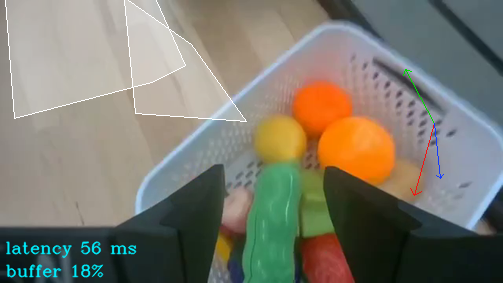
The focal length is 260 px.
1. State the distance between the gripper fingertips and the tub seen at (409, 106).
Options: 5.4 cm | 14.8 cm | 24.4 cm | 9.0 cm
14.8 cm
